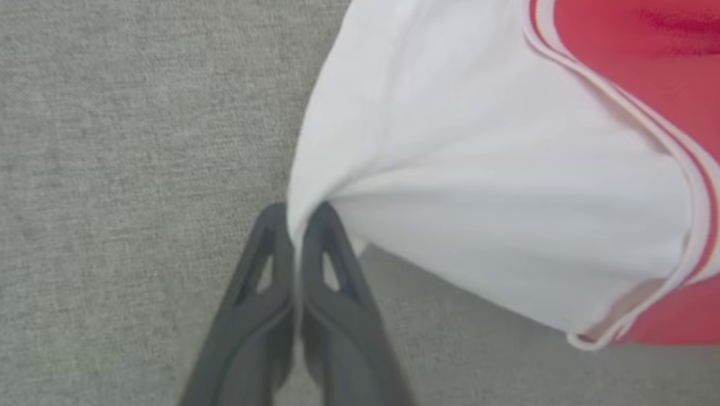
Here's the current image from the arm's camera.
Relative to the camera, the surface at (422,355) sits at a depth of 18.7 cm.
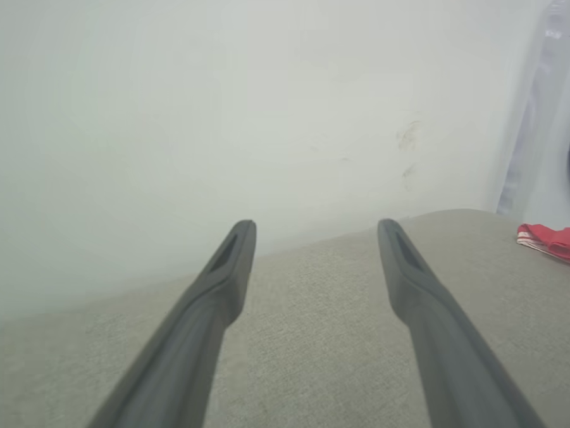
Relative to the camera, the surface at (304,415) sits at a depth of 20.3 cm.
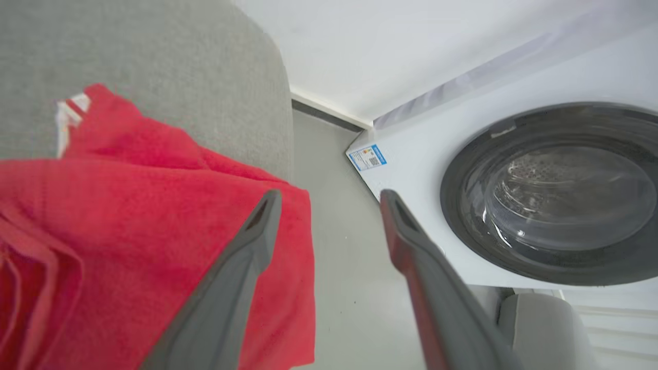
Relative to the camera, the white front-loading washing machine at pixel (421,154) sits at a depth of 58.5 cm.
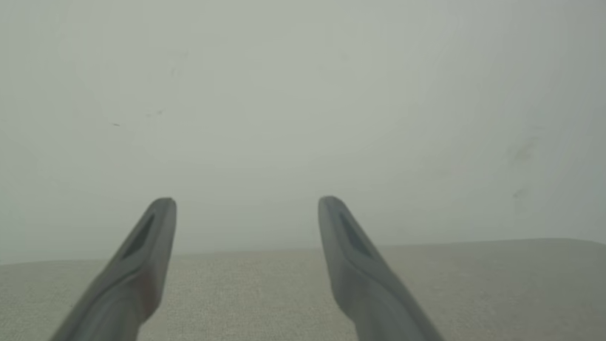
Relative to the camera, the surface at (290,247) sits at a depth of 75.4 cm.
